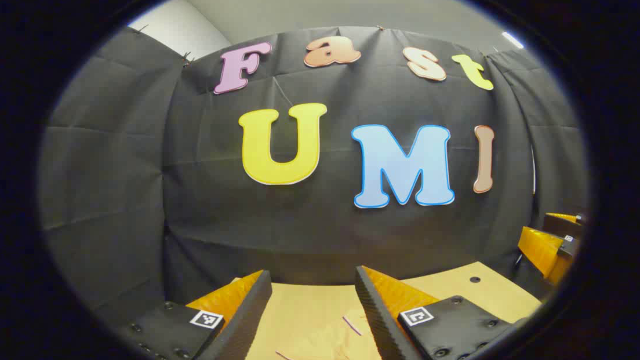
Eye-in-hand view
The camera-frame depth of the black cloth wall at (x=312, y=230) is 26.0 inches.
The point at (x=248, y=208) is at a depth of 26.9 inches.
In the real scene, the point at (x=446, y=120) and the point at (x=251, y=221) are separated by 38.6 inches, point to point.
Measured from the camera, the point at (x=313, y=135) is 28.0 inches away.
